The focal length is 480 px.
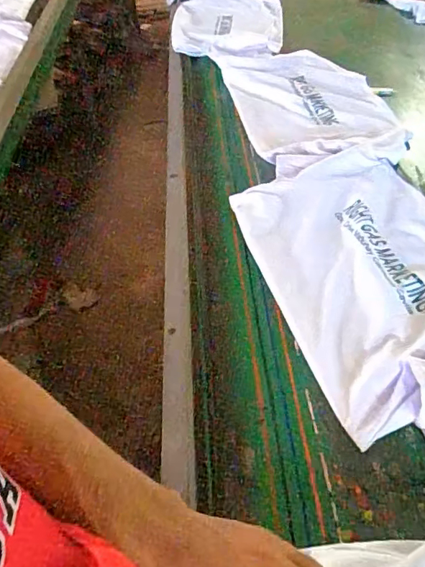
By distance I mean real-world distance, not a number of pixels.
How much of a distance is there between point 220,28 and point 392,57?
1.816 ft

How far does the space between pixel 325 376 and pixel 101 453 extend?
1.032ft

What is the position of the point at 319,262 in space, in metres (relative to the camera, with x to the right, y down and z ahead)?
(0.172, -0.035, 0.762)

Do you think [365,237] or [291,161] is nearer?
[365,237]

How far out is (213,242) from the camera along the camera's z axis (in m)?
0.856

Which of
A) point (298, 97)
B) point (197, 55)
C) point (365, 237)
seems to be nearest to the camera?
point (365, 237)

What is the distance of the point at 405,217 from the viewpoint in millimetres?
801

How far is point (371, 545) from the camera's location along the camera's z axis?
49.4cm

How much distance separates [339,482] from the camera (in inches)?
21.87

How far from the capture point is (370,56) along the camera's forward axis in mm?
1457

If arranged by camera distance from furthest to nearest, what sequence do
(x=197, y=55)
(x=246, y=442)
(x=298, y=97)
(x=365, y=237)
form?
1. (x=197, y=55)
2. (x=298, y=97)
3. (x=365, y=237)
4. (x=246, y=442)

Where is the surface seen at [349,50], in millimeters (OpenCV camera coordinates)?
(459, -778, 1503)

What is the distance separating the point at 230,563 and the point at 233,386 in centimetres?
30.0

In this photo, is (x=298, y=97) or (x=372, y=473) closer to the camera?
(x=372, y=473)

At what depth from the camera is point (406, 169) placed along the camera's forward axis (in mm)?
908

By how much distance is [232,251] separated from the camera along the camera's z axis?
0.825 m

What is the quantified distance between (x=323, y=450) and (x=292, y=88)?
34.89 inches

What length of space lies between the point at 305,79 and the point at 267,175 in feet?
1.359

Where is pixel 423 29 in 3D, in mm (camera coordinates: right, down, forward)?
(683, -816, 1426)

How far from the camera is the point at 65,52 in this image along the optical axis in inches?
58.74

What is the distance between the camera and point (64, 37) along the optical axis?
4.915ft

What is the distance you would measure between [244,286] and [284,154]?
32.5cm
